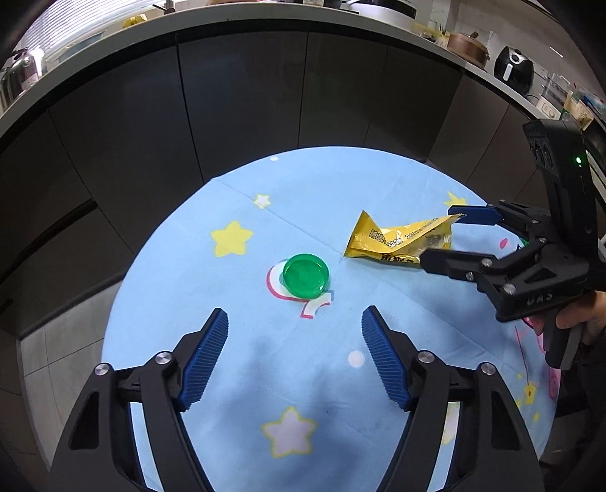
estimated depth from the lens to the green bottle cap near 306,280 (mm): 187
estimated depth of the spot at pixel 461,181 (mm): 1134
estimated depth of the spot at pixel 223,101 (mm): 483
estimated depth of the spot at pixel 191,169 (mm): 598
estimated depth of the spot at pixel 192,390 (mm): 68
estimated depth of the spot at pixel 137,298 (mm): 167
